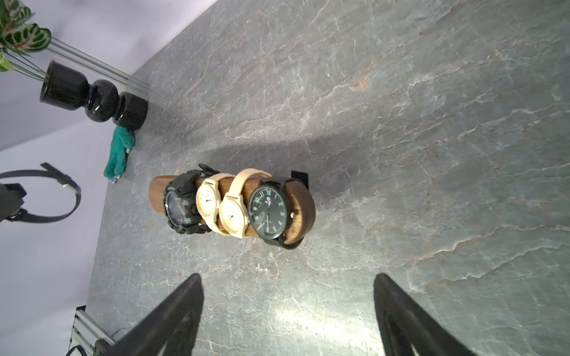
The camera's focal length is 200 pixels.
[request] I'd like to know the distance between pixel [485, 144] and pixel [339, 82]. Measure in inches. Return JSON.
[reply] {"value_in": 5.9}
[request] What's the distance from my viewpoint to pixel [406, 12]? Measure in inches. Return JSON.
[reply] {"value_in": 8.4}
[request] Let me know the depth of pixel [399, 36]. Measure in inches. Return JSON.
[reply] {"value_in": 8.4}
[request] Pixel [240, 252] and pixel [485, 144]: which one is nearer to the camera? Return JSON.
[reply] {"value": "pixel [485, 144]"}
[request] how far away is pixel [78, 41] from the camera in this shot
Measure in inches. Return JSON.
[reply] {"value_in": 23.4}
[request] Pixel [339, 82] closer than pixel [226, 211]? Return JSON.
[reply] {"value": false}
